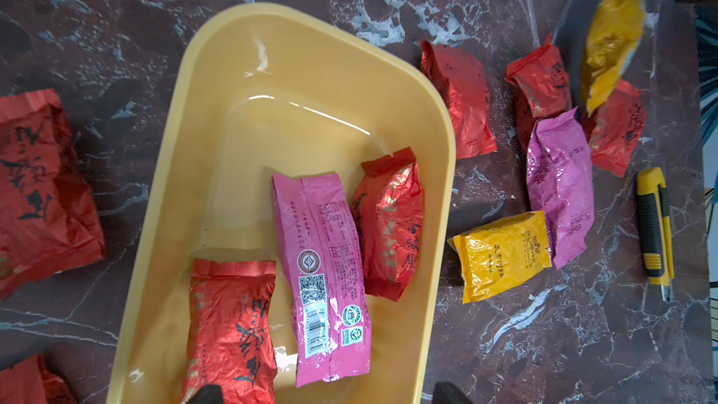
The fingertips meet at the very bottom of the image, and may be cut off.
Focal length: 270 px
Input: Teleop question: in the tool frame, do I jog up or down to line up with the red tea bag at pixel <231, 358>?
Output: To aim directly at the red tea bag at pixel <231, 358>, the end effector must shift, in its own frame, down.
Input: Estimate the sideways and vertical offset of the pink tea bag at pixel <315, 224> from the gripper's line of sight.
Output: For a straight-on approach to the pink tea bag at pixel <315, 224>, shift the end effector 8 mm to the left and 12 mm up.
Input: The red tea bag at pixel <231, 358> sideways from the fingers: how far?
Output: The left-right offset of the red tea bag at pixel <231, 358> with respect to the end effector is 57 mm to the left.
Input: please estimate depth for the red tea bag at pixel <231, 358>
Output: Looking through the camera, the red tea bag at pixel <231, 358> is about 162 mm away.
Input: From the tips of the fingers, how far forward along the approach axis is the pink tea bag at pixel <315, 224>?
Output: Looking down the gripper's axis, the fingertips are behind the pink tea bag at pixel <315, 224> by 110 mm.
